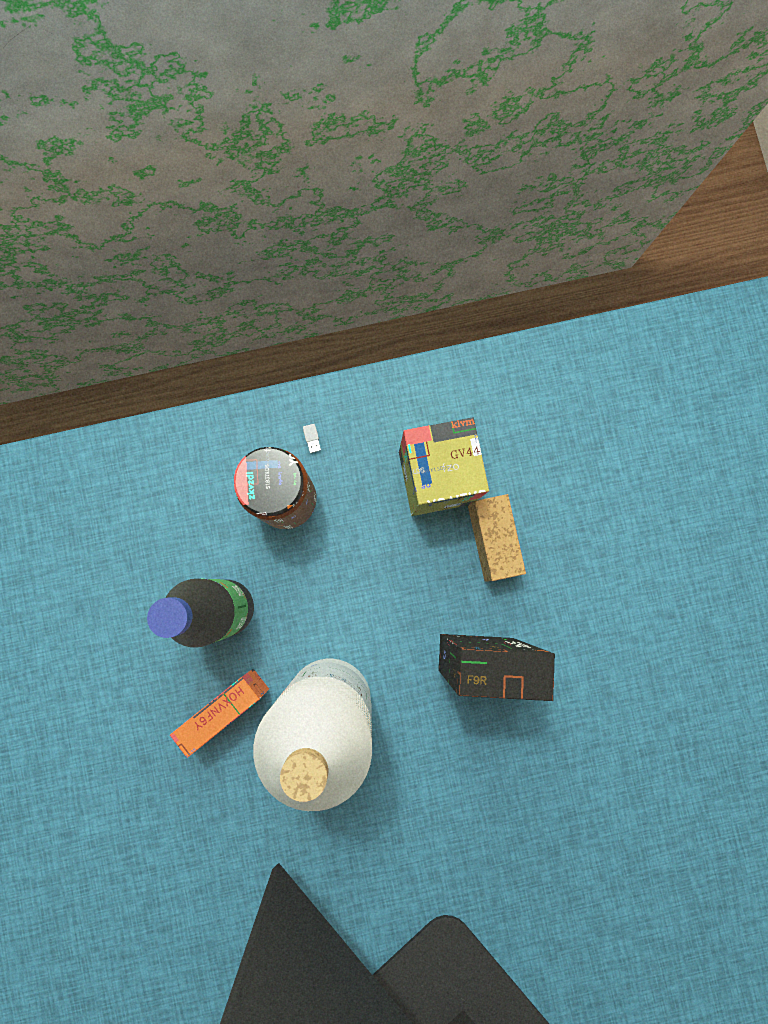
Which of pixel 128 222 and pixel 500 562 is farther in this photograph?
pixel 128 222

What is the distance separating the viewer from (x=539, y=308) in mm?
1545

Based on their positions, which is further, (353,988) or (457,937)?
(457,937)

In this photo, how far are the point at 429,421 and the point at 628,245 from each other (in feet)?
2.786

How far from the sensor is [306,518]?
783 mm

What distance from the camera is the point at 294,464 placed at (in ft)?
2.183

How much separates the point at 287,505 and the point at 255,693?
192 millimetres

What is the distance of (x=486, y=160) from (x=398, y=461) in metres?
0.475

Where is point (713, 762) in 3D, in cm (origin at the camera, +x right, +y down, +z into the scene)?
(34.7, 26.4, 78.8)

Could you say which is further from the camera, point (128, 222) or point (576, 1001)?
point (128, 222)

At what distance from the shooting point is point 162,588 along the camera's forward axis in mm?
794

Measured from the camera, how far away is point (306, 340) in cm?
152.9

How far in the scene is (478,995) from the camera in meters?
0.751

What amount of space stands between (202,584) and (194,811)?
0.917 ft

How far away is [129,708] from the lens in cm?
78.1

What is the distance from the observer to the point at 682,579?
80.5 cm

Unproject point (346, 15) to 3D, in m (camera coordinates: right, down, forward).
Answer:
(-0.035, -0.460, 0.693)
